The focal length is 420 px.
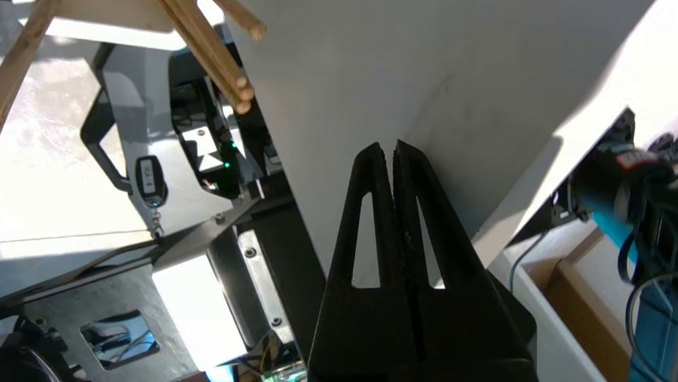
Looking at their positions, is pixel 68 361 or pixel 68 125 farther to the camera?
pixel 68 125

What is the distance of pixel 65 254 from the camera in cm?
107.9

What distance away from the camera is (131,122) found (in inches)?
25.66

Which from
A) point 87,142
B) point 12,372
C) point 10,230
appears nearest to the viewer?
point 12,372

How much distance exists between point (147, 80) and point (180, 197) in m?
0.219

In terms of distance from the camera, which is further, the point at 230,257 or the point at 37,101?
the point at 37,101

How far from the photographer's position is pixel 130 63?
599 millimetres

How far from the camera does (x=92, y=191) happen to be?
99.7 centimetres

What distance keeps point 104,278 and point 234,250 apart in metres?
0.116

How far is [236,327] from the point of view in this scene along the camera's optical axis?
1.438ft

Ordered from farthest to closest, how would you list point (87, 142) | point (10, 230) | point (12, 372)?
point (10, 230) → point (87, 142) → point (12, 372)

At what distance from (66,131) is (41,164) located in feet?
0.328

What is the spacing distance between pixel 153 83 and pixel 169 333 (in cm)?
37.8

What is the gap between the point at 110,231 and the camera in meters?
1.078

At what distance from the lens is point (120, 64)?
0.597 meters

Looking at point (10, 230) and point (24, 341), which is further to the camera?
point (10, 230)

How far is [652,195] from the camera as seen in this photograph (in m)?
0.386

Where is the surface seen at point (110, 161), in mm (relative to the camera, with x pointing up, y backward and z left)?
(51, -725, 391)

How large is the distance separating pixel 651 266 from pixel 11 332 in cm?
60.4

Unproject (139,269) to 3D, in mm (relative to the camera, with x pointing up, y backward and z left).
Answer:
(-71, -390, 183)

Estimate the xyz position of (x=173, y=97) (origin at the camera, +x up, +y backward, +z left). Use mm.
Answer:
(145, -653, 258)

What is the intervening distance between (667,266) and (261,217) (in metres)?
0.391

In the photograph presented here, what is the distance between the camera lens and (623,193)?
1.344 feet
